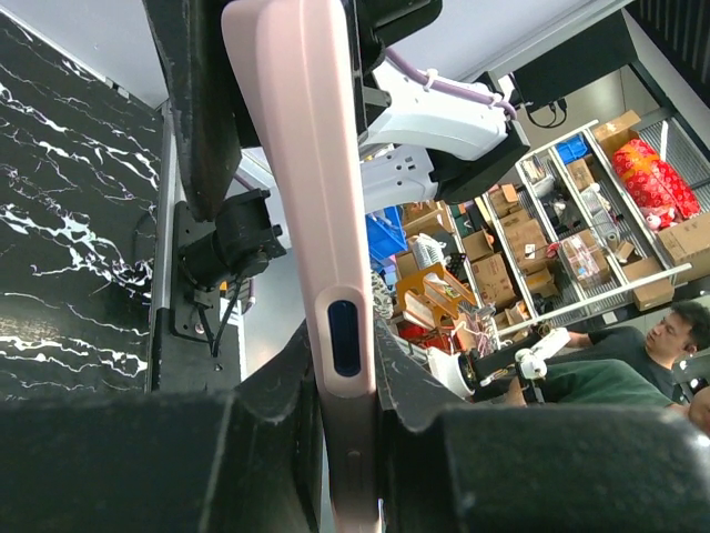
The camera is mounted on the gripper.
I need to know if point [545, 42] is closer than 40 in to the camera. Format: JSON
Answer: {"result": true}
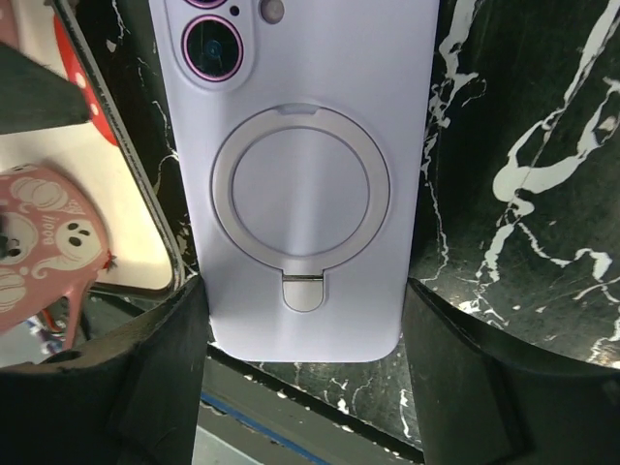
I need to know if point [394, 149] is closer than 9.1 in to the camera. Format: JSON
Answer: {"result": true}
